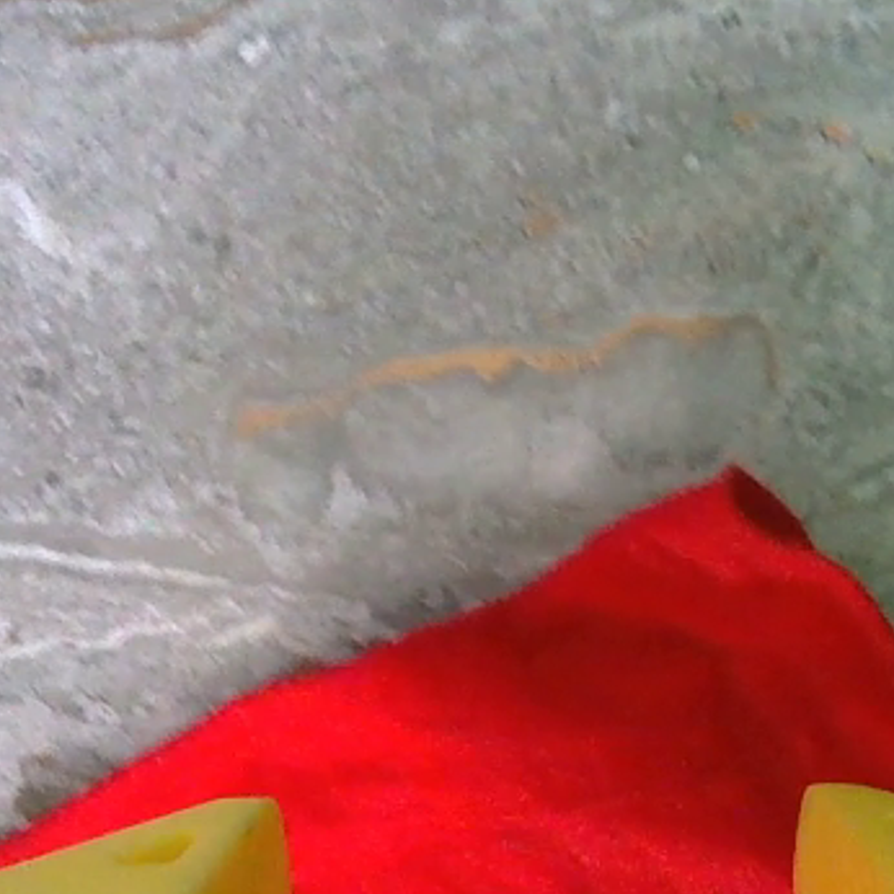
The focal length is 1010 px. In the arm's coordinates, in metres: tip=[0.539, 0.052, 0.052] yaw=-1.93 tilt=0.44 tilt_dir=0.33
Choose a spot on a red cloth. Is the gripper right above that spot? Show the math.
Red cloth: pixel (541, 794)
Going straight down, the gripper lands at: (600, 743)
Gap right in the picture ≈ -0.007 m
Gap up in the picture ≈ -0.007 m
Picture right, in the arm's axes = (cos(yaw), sin(yaw)) = (cos(-1.93), sin(-1.93)) = (-0.352, -0.936)
Picture up, in the arm's axes = (-sin(yaw), cos(yaw)) = (0.936, -0.352)
Move = gap right × picture right + gap up × picture up = -0.007 × (-0.352, -0.936) + (-0.007) × (0.936, -0.352) = (-0.004, 0.009) m
Goal = tip + move = (0.539, 0.052) + (-0.004, 0.009) = (0.535, 0.061) m
Distance to move = √((-0.004)² + 0.009²) = 0.010 m
Lined up (within 0.02 m)? 0.010 < 0.02, so yes
